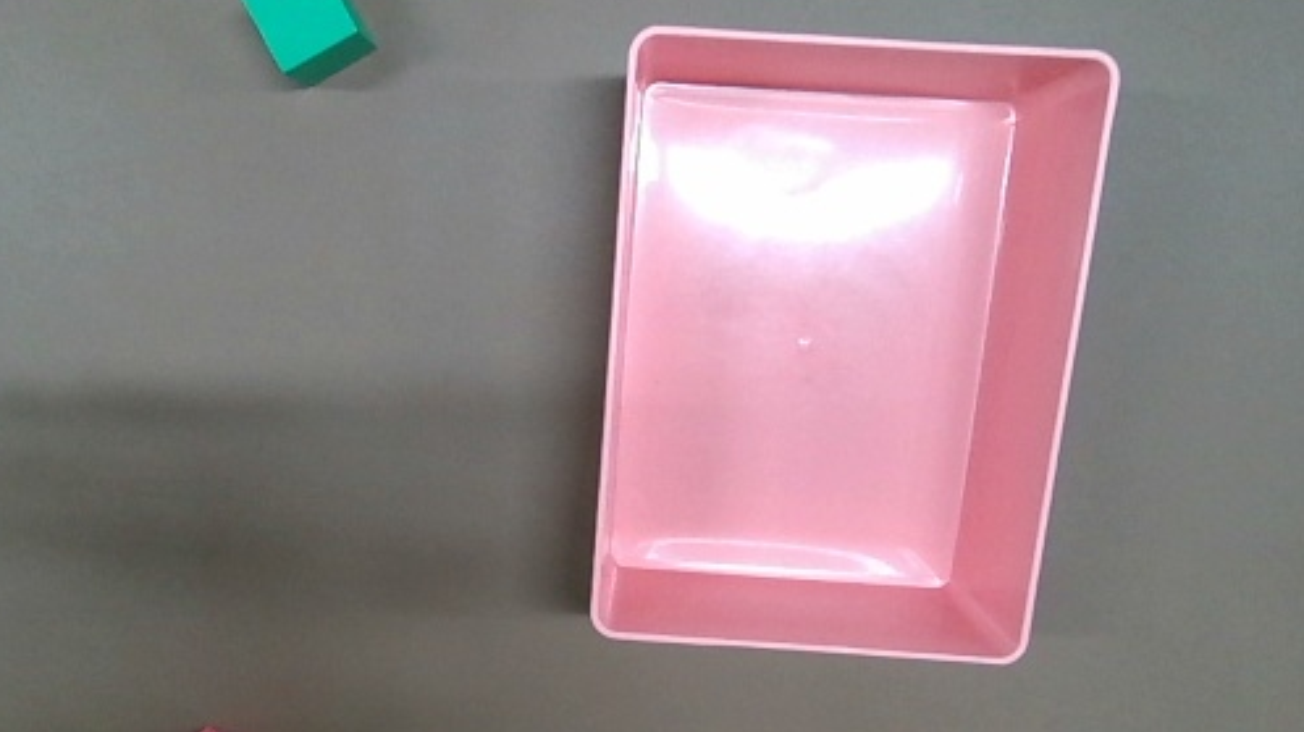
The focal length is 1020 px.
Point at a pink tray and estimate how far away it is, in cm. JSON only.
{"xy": [859, 216], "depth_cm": 60.7}
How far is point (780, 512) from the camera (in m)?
0.650
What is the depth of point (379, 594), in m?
0.676
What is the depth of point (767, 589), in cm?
63.9
